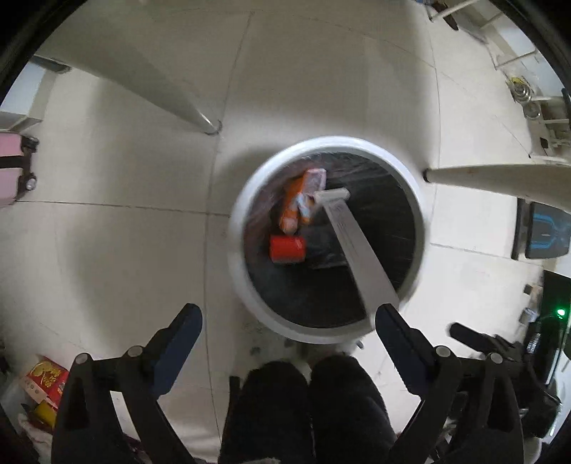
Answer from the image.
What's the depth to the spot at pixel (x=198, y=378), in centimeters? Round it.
57 cm

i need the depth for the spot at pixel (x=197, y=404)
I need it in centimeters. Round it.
61 cm

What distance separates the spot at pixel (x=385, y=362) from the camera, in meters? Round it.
0.65 m

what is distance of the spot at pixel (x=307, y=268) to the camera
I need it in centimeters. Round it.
43 cm

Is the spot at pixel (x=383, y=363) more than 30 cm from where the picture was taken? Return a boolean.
true

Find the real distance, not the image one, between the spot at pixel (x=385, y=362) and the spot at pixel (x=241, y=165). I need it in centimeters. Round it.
78 cm

